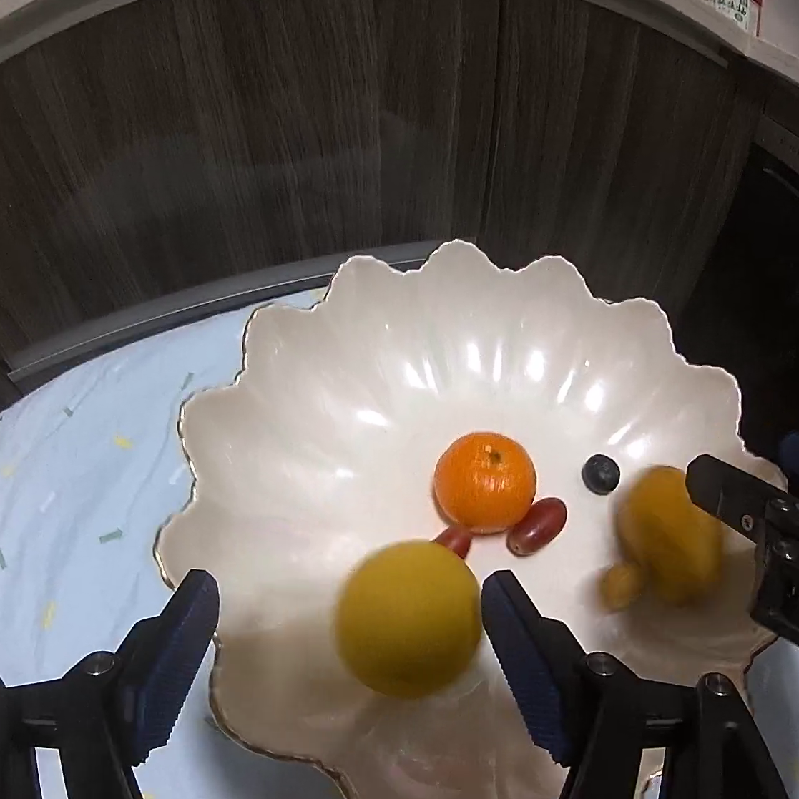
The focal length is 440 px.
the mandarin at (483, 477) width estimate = 46mm.
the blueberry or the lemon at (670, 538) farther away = The blueberry.
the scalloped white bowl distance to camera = 220mm.
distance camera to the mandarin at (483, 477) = 180mm.
